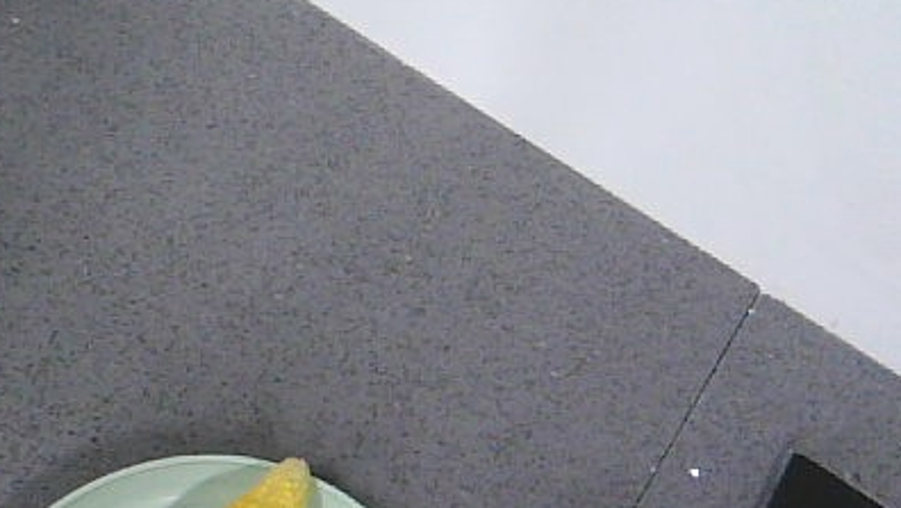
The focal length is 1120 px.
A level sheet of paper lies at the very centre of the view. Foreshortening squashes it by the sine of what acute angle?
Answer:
46°
